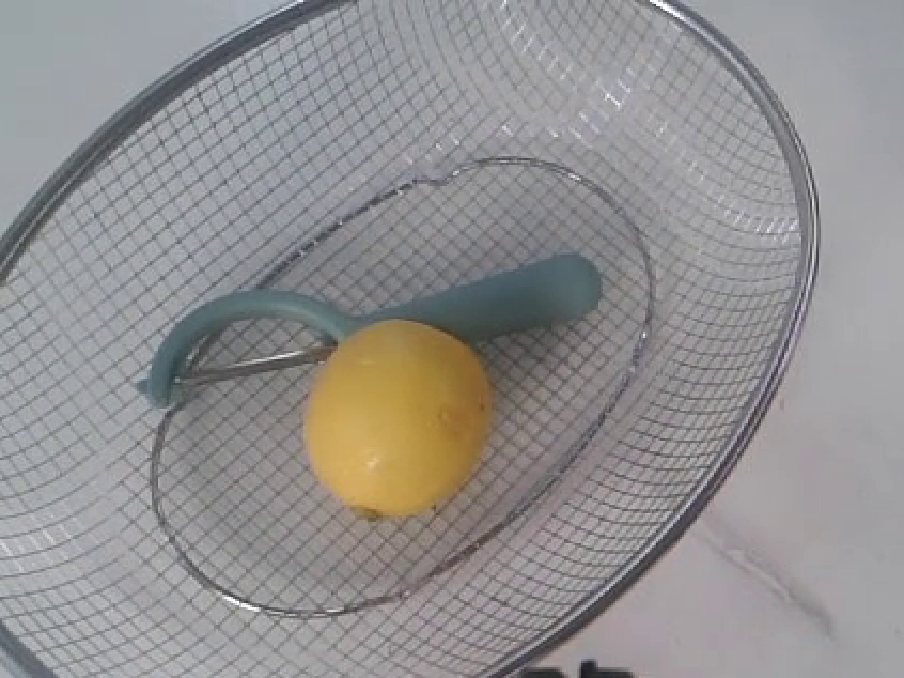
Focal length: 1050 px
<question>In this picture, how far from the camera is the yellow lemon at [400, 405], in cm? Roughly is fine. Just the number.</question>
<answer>32</answer>
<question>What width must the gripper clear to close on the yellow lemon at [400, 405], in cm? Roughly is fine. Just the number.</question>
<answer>6</answer>
